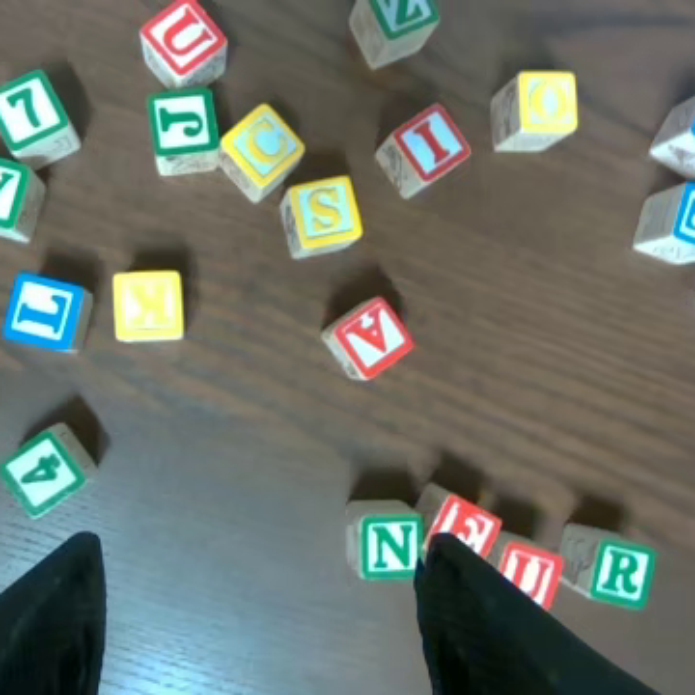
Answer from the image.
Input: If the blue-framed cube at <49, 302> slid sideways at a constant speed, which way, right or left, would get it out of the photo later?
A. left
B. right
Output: B. right
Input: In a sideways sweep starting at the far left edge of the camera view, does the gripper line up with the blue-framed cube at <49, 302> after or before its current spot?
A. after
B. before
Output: B. before
